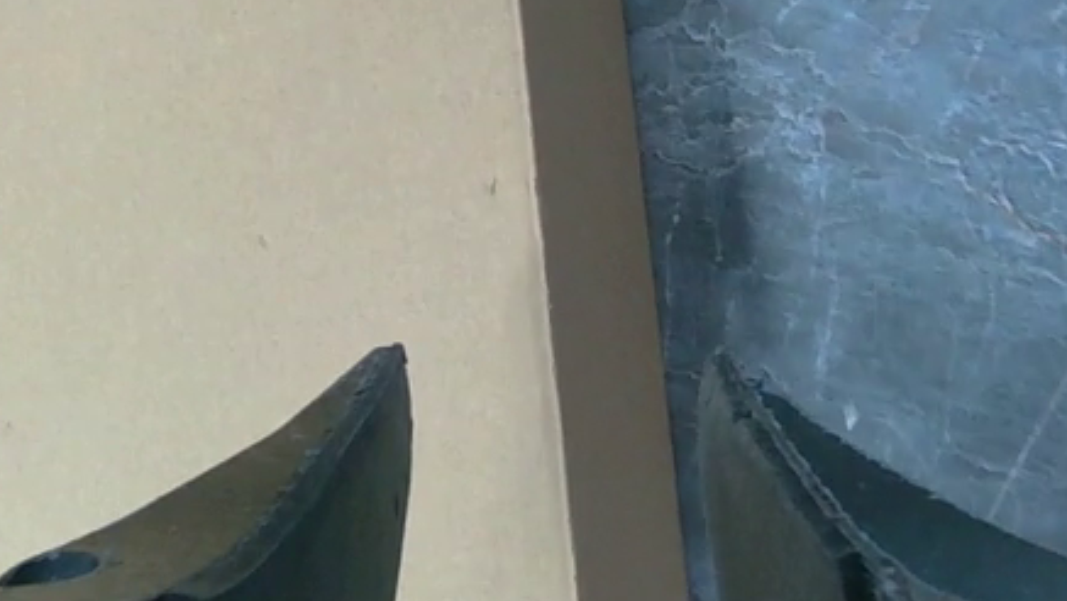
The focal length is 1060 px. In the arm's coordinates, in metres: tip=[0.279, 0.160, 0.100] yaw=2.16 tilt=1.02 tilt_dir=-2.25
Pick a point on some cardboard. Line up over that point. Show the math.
Cardboard: at (184, 96)
Spot straight below the gripper: (734, 347)
Offset right in the picture ~ -0.101 m
Offset up in the picture ~ 0.053 m
Picture right, in the arm's axes = (cos(yaw), sin(yaw)) = (cos(2.16), sin(2.16)) = (-0.556, 0.831)
Picture up, in the arm's axes = (-sin(yaw), cos(yaw)) = (-0.831, -0.556)
Move = offset right * picture right + offset up * picture up = -0.101 * (-0.556, 0.831) + 0.053 * (-0.831, -0.556) = (0.012, -0.113) m
Goal = tip + move = (0.279, 0.160) + (0.012, -0.113) = (0.291, 0.047) m
Length of the move = sqrt(0.012**2 + (-0.113)**2) = 0.114 m
Already lined up (within 0.02 m)? 0.114 >= 0.02, so no
